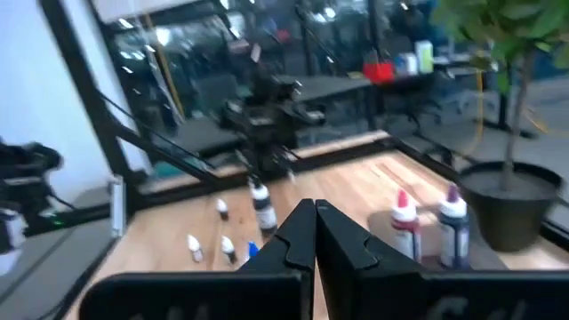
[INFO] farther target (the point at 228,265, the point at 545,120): The point at 545,120
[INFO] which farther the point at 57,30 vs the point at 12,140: The point at 12,140
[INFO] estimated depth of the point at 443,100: 368.1cm
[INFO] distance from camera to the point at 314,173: 77.1cm
